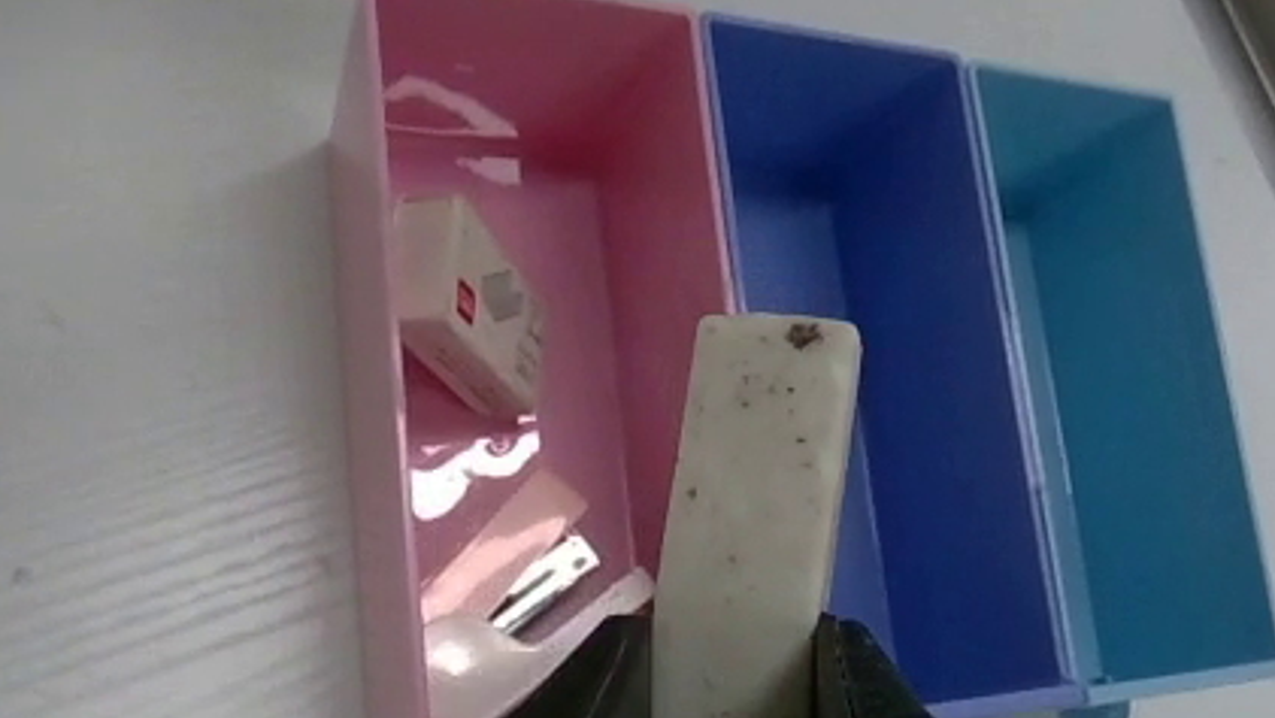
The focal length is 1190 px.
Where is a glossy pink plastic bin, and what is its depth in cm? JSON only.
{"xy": [546, 107], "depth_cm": 29.1}
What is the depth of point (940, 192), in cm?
30.9
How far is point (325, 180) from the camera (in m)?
0.29
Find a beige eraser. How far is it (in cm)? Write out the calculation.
Location: (776, 380)
Edges: (668, 521), (833, 543)
Size in the image = √((833 − 668)² + (543 − 521)²) = 166 px
Physical size ≈ 2.0 cm
Depth = focal length × physical size ÷ size in the image = 1190 × 2.0 ÷ 166 = 14.3 cm
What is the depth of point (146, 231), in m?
0.27
